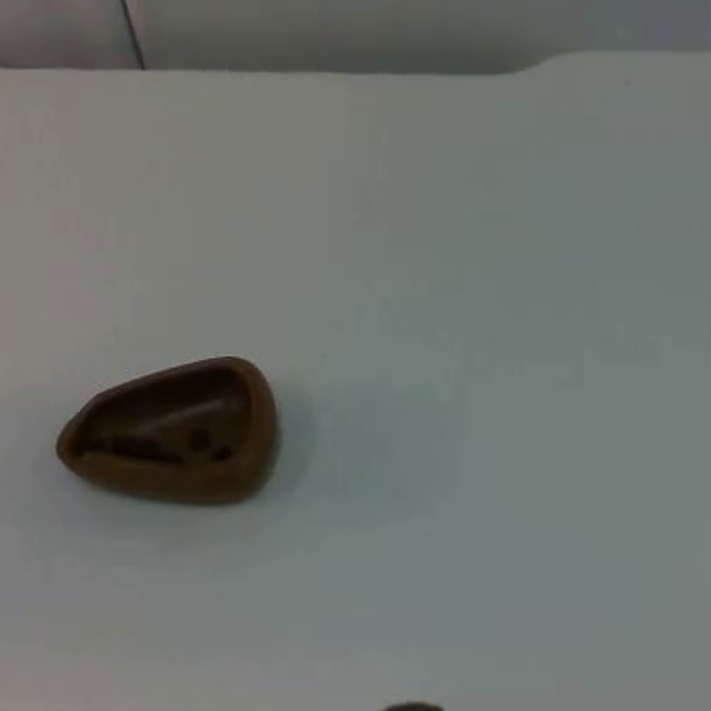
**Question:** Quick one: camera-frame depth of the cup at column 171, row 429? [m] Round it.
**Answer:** Roughly 0.51m

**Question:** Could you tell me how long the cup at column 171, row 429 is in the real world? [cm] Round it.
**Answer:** Roughly 10cm

